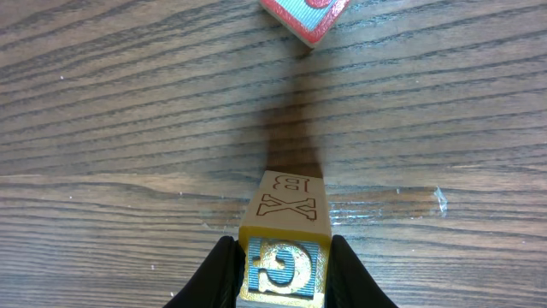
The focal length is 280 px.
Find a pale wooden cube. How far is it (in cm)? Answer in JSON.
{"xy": [285, 222], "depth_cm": 9.3}
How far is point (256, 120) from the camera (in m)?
0.139
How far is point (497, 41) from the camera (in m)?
0.116
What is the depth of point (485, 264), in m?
0.147
